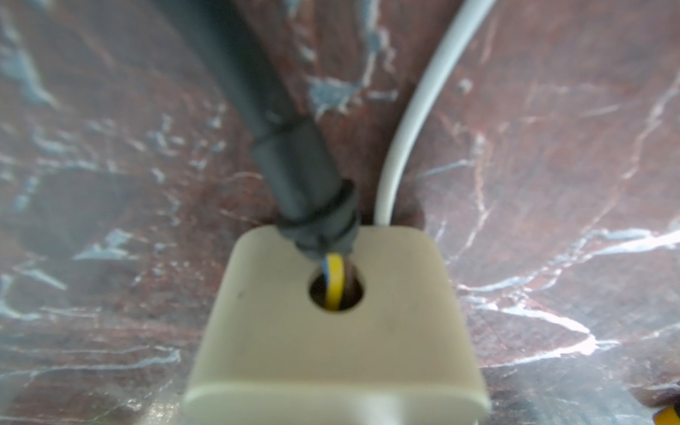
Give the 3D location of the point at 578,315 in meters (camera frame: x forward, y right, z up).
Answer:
(0.090, 0.081, -0.033)

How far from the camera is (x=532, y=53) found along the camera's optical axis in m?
0.04

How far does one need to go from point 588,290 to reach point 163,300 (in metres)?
0.13

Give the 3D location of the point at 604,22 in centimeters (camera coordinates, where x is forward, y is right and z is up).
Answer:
(3.9, 3.9, 2.6)

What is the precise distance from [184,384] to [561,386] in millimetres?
177

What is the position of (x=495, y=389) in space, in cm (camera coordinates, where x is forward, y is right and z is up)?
(12.9, 7.6, -8.2)

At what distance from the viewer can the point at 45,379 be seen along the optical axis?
9.1cm

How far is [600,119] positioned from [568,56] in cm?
1.5

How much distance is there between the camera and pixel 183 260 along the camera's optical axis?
0.06 meters

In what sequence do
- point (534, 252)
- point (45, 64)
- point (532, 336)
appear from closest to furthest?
point (45, 64) < point (534, 252) < point (532, 336)

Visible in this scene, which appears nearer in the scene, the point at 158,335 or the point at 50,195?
the point at 50,195

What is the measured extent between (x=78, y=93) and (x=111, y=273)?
4.3cm

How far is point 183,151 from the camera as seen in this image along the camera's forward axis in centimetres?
4.5

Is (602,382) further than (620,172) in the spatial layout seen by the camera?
Yes

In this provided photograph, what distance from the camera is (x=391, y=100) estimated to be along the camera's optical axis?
0.142 ft

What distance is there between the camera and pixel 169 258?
0.199 ft

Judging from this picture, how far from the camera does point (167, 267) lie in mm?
62

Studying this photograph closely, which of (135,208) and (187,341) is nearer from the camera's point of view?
(135,208)

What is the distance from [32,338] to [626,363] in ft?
0.75

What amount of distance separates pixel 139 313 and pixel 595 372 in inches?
7.41

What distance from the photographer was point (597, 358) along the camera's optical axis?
0.372 feet

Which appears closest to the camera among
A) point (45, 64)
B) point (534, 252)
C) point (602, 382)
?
point (45, 64)

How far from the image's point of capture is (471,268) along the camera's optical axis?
0.234 feet
